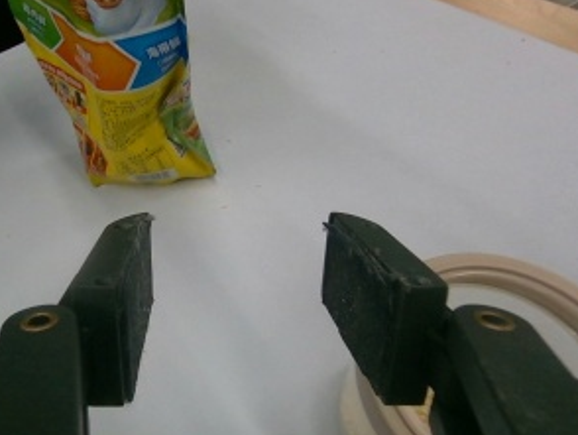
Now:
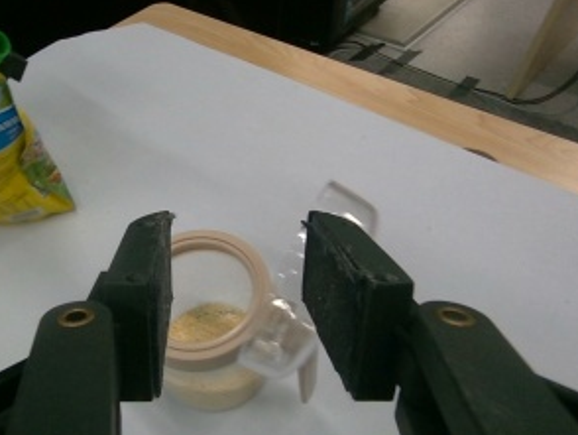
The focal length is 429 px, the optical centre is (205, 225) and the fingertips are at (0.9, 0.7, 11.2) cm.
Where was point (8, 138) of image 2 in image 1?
[160, 70]
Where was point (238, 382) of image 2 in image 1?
out of view
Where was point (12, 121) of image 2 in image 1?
[171, 44]
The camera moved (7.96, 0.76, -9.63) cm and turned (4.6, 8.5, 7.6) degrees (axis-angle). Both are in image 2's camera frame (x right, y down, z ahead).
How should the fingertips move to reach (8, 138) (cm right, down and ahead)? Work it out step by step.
Match in image 1: (160, 70)
Lens distortion: small
With the camera's turn undone = (160, 70) rotated by (-4.6, -8.5, -7.6) degrees = (78, 115)
Disparity in x = 78 - 8 = 70 px
Pixels from centre = 78 - 205 = -127 px
Depth = (focal length * move right - pixels from centre * move ahead) / disparity = (429 * 7.96 - (-127) * (-9.63)) / 70 = (3414.84 - 1223.01) / 70 = 2191.83 / 70 = 31.3 cm
Right of the camera = (x - centre x) * depth / focal length = (8 - 205) * 31.3 / 429 = -14.4 cm
Down from the camera = (y - centre y) * depth / focal length = (138 - 225) * 31.3 / 429 = -6.3 cm
Offset = (right, down, depth) - fingertips = (-14.4, -6.3, 31.3) - (0.9, 0.7, 11.2) = (-15.3, -7.0, 20.1) cm
Would closing now pinch that exact spot? no
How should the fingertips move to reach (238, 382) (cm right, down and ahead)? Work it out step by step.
Match in image 1: out of view, so can't triangulate
Estimated depth ~ 24.4 cm
Right of the camera = (x - centre x) * depth / focal length = (238 - 205) * 24.4 / 429 = 1.9 cm
Down from the camera = (y - centre y) * depth / focal length = (382 - 225) * 24.4 / 429 = 8.9 cm
Offset = (right, down, depth) - fingertips = (1.9, 8.9, 24.4) - (0.9, 0.7, 11.2) = (1.0, 8.2, 13.2) cm
Would closing now pinch that exact spot? no
